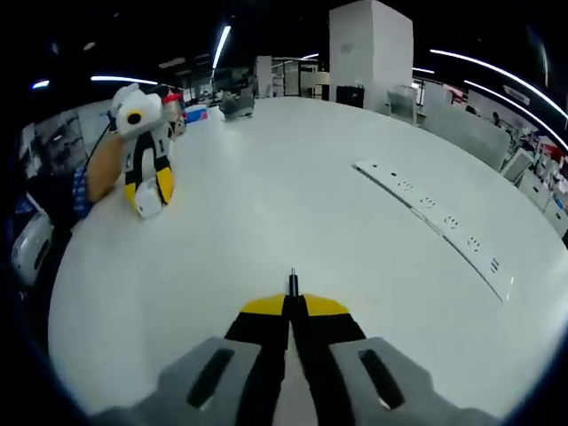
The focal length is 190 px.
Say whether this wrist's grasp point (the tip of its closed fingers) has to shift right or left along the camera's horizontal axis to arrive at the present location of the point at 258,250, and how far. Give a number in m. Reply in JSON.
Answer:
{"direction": "left", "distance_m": 0.042}

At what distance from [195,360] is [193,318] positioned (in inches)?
3.18

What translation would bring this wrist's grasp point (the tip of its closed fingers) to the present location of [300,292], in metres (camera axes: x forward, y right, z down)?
(0.001, -0.007, 0.002)

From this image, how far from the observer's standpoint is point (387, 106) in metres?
2.08

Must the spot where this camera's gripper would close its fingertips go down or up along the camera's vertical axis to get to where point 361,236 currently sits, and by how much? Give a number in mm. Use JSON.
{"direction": "up", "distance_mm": 34}

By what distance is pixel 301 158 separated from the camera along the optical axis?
31.3 cm

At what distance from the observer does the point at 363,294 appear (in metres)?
0.12

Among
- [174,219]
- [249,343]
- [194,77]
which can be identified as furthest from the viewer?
[194,77]

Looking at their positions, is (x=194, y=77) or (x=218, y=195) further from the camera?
(x=194, y=77)

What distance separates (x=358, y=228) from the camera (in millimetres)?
178

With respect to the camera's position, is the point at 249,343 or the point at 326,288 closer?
the point at 249,343

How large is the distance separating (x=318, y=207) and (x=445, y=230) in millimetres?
158

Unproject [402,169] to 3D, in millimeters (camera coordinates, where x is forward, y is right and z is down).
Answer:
(282, 190, -77)

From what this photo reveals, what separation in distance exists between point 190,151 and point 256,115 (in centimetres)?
42.3

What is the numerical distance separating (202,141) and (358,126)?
18.43 inches

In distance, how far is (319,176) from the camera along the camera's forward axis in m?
0.26

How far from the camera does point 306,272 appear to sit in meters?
0.14

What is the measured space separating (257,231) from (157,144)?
0.21 meters

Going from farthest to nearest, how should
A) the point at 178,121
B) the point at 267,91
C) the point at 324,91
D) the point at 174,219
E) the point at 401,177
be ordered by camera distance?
1. the point at 267,91
2. the point at 324,91
3. the point at 178,121
4. the point at 401,177
5. the point at 174,219

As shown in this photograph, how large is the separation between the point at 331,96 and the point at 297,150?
336.4 cm

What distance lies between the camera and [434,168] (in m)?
0.30

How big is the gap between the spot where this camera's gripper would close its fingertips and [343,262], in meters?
0.04

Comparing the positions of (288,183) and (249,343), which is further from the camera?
(288,183)

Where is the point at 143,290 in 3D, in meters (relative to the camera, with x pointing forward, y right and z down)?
(0.118, -0.137, 0.070)

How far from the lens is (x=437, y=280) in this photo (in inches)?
4.82

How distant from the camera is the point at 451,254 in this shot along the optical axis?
14.1 cm

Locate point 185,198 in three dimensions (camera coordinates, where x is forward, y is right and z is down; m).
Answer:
(0.229, -0.150, -0.022)
